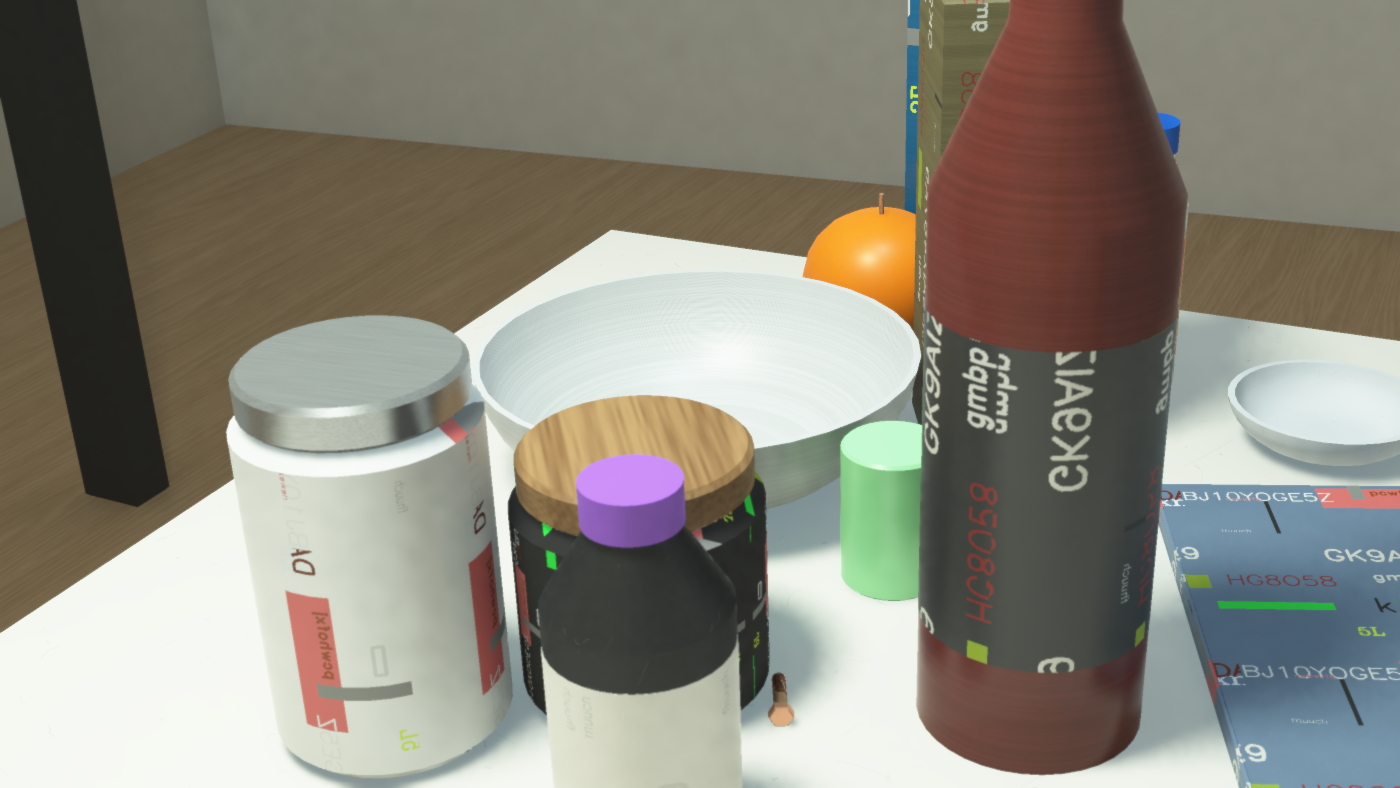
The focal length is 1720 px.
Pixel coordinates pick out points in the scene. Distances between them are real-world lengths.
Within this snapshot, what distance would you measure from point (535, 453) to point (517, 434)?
112 mm

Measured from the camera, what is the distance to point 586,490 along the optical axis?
47.3cm

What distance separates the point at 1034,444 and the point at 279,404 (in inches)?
8.83

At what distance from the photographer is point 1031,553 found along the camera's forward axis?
1.713 feet

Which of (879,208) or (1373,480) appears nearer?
(1373,480)

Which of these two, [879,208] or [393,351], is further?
[879,208]

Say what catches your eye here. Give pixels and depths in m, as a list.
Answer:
- bowl [713, 356]: 0.813 m

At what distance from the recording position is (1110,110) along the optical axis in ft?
1.57

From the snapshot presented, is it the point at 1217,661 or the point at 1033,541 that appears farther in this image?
the point at 1217,661

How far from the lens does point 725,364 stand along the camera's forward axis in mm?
811

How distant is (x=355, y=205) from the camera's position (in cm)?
375.2

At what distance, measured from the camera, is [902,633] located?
0.63 metres

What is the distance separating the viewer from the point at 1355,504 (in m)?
0.69

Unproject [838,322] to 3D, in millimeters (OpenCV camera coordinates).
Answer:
(64, -33, 791)

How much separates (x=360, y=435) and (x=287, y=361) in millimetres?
47

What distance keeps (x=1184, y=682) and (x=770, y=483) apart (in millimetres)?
169

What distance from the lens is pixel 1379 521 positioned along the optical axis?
0.68 metres

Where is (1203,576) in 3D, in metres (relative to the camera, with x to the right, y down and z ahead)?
(0.189, 0.068, 0.644)
